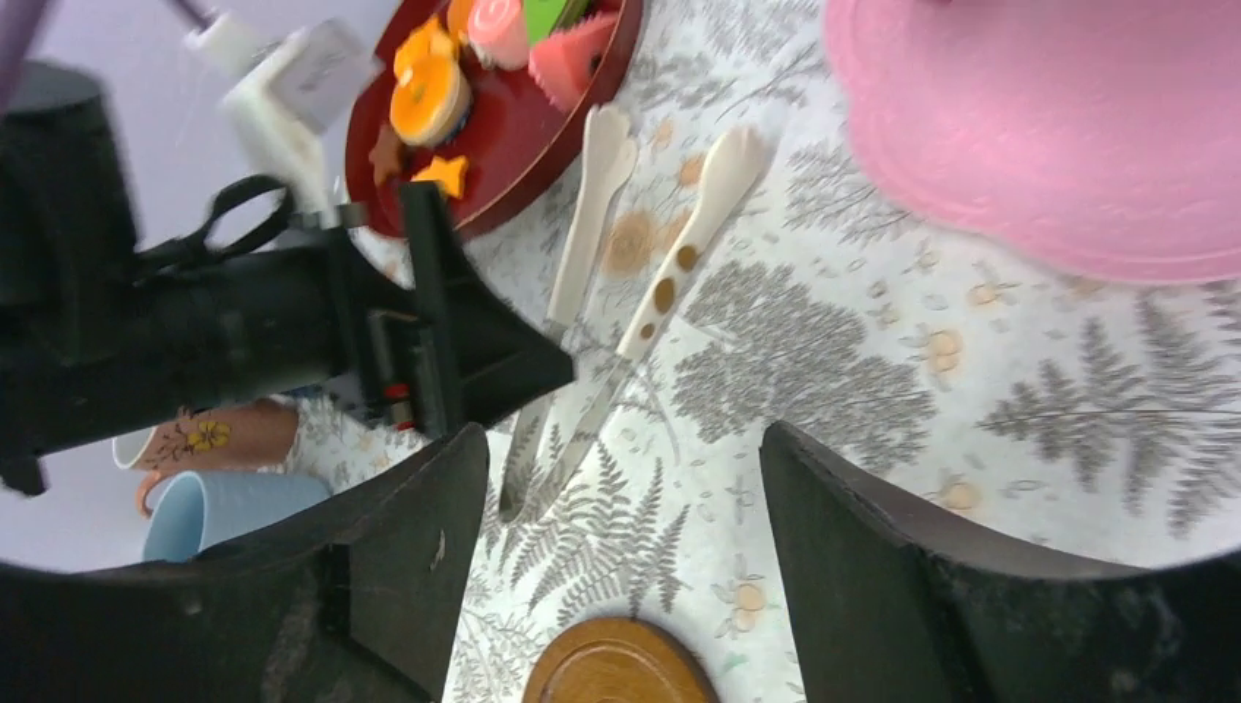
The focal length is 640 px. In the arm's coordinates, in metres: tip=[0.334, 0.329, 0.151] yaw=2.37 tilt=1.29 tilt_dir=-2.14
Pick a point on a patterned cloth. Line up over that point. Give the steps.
Patterned cloth: at (1010, 384)
Going straight down, the gripper lands at: (828, 502)
Gap right in the picture ~ 0.074 m
Gap up in the picture ~ 0.037 m
Picture right, in the arm's axes = (cos(yaw), sin(yaw)) = (cos(2.37), sin(2.37)) = (-0.717, 0.697)
Picture up, in the arm's axes = (-sin(yaw), cos(yaw)) = (-0.697, -0.717)
Move = gap right * picture right + gap up * picture up = 0.074 * (-0.717, 0.697) + 0.037 * (-0.697, -0.717) = (-0.079, 0.025) m
Target = tip + move = (0.334, 0.329) + (-0.079, 0.025) = (0.255, 0.354) m
Length of the move = sqrt((-0.079)**2 + 0.025**2) = 0.083 m
Already lined up (within 0.02 m)? 0.083 >= 0.02, so no
